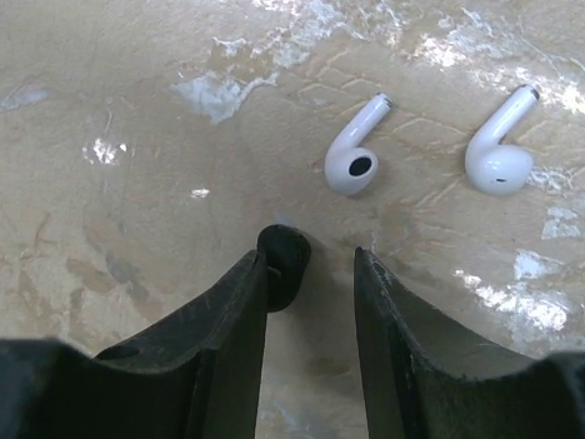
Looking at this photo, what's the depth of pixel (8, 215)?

18.0 centimetres

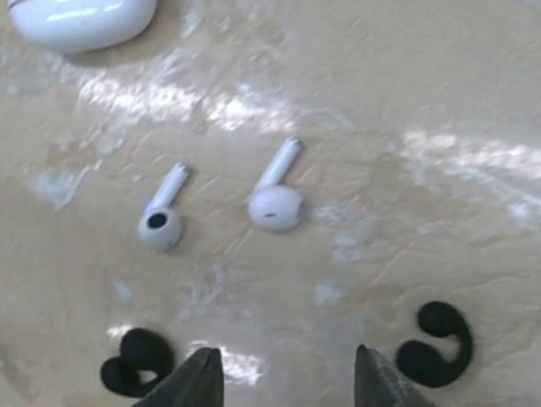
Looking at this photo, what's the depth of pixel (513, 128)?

20.5 centimetres

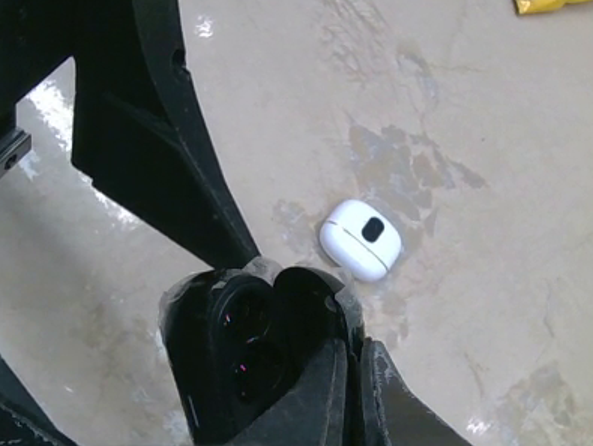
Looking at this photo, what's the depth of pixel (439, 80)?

46.7 centimetres

